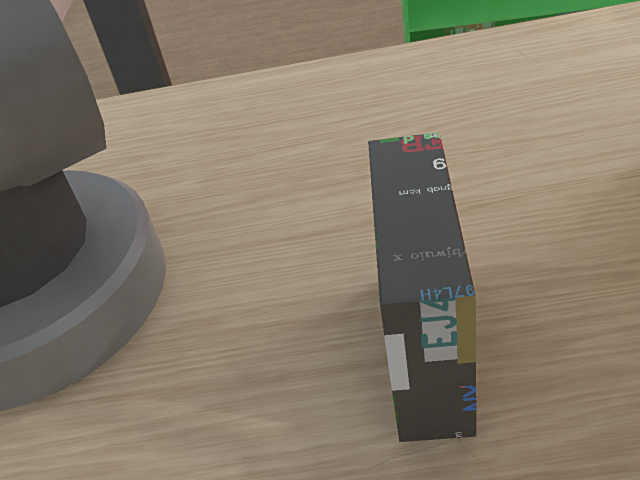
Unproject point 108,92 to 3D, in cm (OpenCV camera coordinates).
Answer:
(-80.3, -56.0, 258.4)

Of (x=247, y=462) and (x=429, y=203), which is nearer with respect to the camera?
(x=429, y=203)

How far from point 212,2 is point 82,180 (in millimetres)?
2974

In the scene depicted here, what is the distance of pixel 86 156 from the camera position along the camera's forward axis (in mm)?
283

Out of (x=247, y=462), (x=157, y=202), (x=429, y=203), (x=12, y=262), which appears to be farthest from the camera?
(x=157, y=202)

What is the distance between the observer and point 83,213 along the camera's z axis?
0.323 metres

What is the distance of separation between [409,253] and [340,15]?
2.731 meters

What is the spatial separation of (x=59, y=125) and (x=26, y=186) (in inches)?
1.38

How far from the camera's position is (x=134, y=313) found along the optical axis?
30.4 centimetres

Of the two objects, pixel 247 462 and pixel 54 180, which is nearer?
pixel 247 462

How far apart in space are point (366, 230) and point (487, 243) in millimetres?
60

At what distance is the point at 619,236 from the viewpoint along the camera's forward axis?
31.2 centimetres

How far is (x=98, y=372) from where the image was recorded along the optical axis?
0.299 metres

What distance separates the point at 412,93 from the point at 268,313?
0.197 m

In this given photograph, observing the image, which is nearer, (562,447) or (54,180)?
(562,447)

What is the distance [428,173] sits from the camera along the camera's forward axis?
244 millimetres

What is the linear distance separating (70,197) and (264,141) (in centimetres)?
14.2

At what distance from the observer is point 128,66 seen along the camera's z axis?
213.7 cm

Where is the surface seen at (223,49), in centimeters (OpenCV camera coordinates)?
(-38.5, -75.9, 271.3)

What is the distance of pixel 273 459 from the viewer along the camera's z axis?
0.831 ft

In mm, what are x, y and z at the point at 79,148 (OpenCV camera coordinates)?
(-96, -37, 273)

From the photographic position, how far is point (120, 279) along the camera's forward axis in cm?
29.4

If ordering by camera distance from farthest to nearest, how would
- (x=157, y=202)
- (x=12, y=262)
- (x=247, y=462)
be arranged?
(x=157, y=202) → (x=12, y=262) → (x=247, y=462)
